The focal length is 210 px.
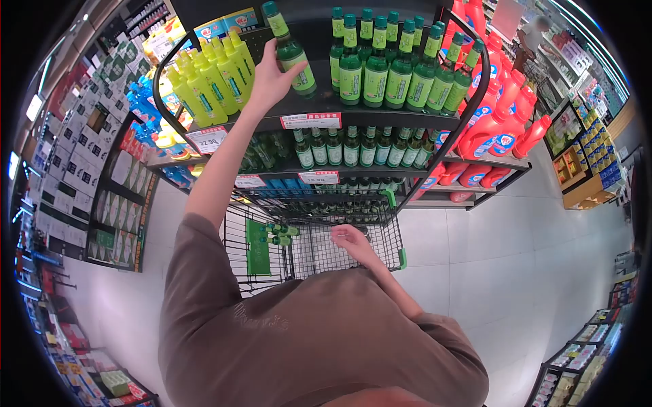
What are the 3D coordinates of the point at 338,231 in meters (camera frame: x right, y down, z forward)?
(0.027, 0.081, 0.554)

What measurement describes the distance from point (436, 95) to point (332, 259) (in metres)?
0.927

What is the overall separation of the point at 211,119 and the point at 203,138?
0.071 meters

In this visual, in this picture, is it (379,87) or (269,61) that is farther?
(379,87)

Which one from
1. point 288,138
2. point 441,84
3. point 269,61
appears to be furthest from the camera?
point 288,138

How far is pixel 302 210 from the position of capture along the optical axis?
1.155 m

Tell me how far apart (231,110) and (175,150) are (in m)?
0.568

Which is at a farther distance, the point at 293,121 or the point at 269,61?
the point at 293,121

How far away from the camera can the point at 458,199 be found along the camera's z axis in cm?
132.4

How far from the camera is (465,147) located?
0.715 m

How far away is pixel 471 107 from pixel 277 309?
585 mm

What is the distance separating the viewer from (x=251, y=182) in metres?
0.788

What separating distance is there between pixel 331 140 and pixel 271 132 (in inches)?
7.51

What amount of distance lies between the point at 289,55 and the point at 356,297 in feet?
1.512

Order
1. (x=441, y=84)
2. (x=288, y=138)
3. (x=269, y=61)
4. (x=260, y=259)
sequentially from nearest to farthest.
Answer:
(x=269, y=61)
(x=441, y=84)
(x=288, y=138)
(x=260, y=259)

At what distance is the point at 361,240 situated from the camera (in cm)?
50.2

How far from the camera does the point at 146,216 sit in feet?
5.253

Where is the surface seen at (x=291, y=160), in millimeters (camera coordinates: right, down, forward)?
(-136, -152, 754)

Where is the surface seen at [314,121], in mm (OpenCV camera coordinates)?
(-32, -187, 468)

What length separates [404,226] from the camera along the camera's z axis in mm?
1571

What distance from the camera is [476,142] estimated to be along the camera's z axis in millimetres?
687

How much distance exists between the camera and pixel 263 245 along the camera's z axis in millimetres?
953
